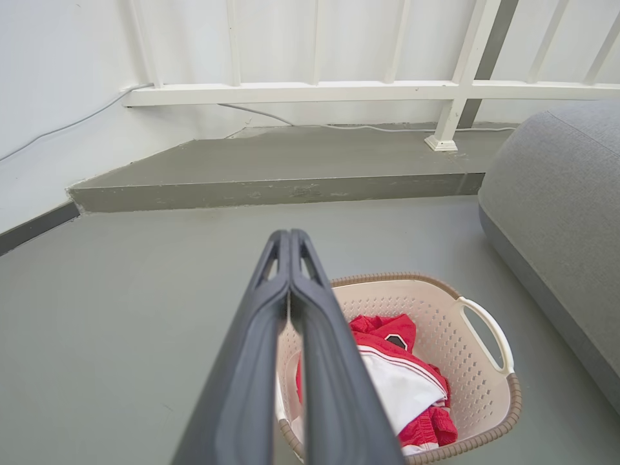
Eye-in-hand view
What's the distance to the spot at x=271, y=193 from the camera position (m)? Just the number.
0.77
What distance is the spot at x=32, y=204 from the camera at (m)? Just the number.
0.62
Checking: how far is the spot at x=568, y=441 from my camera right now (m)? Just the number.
0.46
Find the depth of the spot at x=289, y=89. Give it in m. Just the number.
0.74
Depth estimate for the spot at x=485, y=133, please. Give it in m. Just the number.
1.02
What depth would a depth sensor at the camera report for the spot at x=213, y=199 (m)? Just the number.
0.76
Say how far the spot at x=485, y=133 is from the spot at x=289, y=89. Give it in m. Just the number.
0.66
